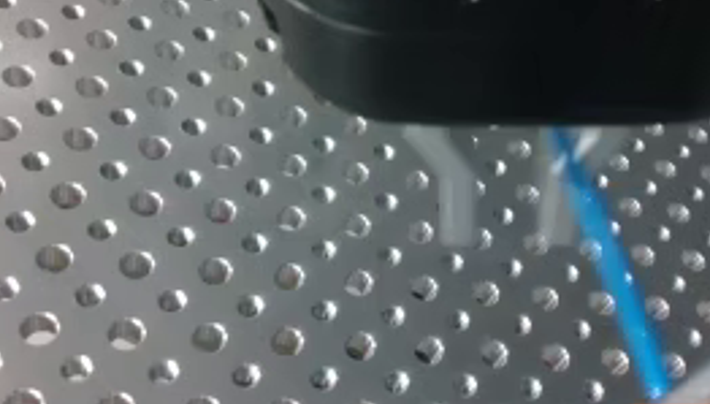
> Camera distance of the point at 166,50 (centimetres)?
27.6 cm
> What's the camera's distance to the point at 104,275 (centimetres)?
22.5 cm
> Camera-to-point at 9,267 range (centimetres)?
22.1 cm
> From the camera, how far is the point at 367,155 (centimetres)?
26.8 cm
> Taking 17 cm as the threshold, is the point at 55,256 beyond it from the camera? Return a boolean.
true
